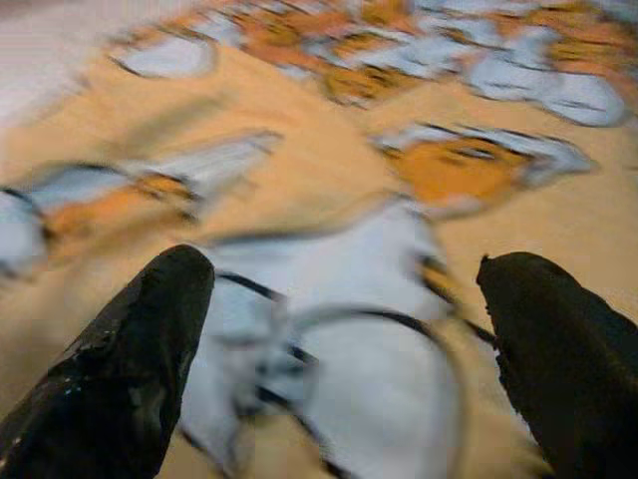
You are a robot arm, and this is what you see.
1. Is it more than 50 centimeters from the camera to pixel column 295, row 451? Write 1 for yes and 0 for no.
0
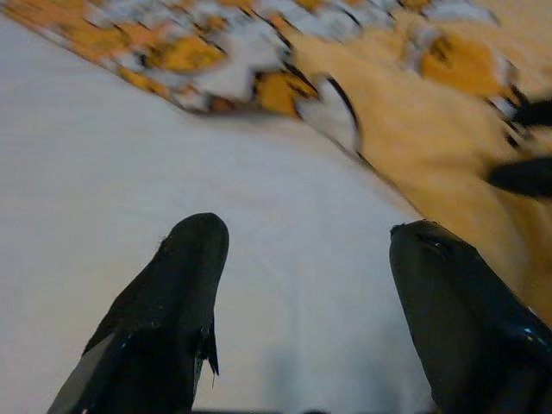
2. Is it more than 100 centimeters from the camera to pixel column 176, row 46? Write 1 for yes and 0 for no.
0
